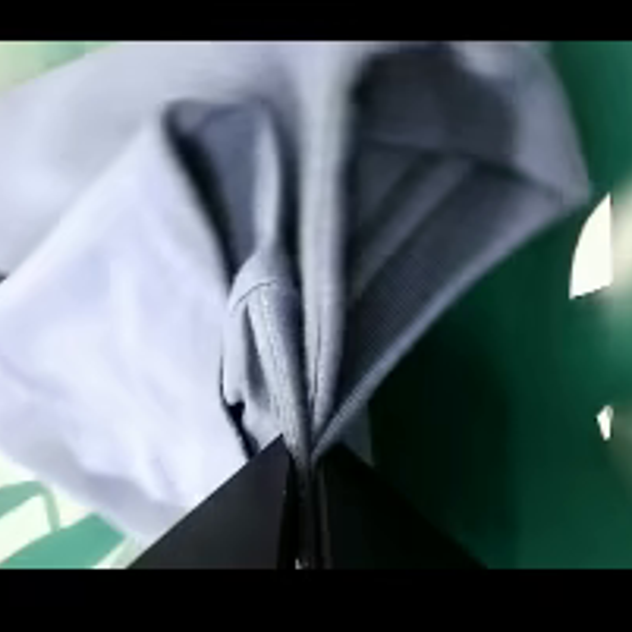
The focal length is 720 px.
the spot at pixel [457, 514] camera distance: 19 centimeters
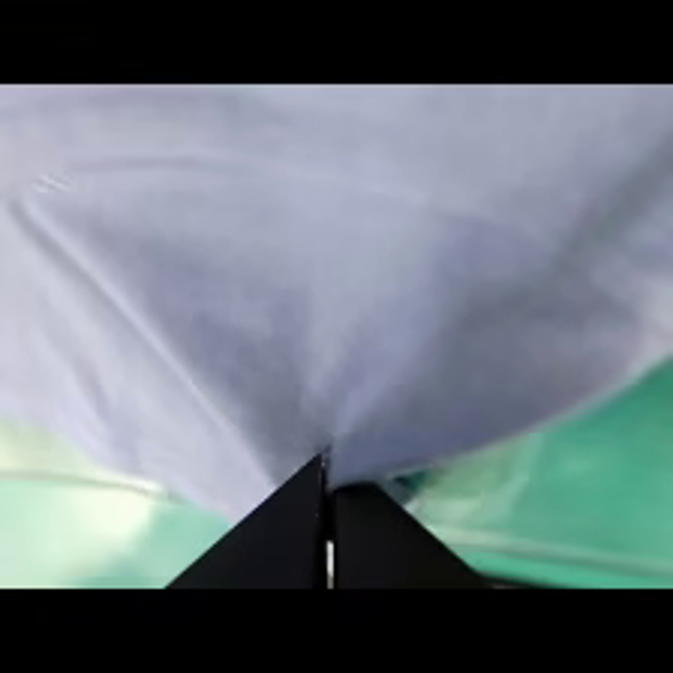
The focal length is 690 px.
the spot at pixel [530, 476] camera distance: 19 centimeters
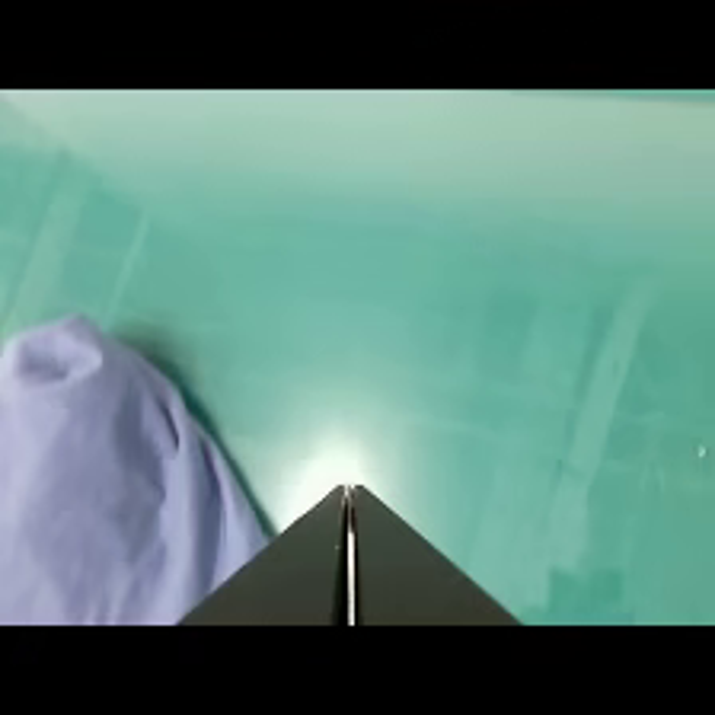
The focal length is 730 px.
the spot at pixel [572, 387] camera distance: 49 centimeters
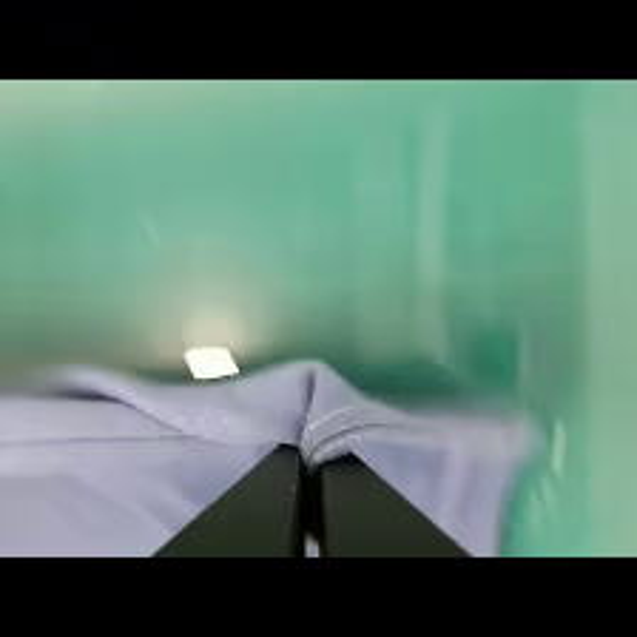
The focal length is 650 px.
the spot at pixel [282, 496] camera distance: 13 centimeters
